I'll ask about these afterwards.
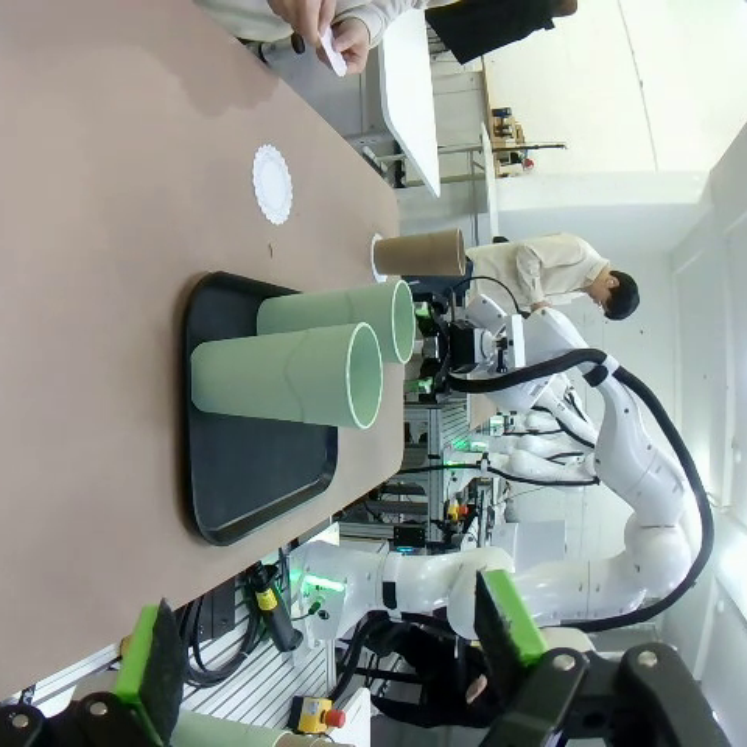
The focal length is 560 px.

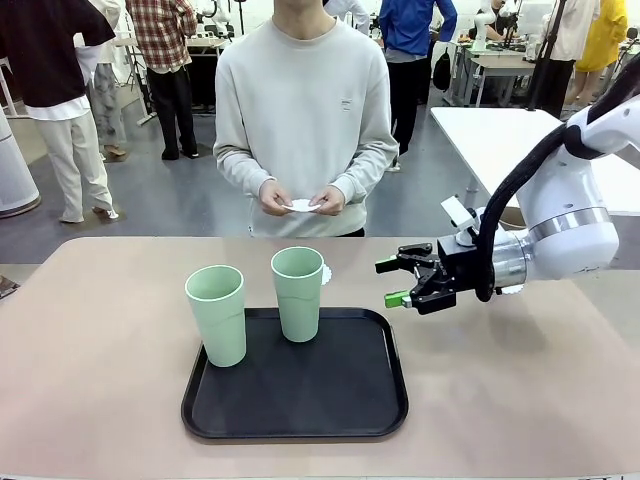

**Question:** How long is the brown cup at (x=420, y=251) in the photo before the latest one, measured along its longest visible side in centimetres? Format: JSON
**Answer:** {"result_cm": 16.6}

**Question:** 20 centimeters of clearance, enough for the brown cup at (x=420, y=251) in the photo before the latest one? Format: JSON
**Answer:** {"result": true}

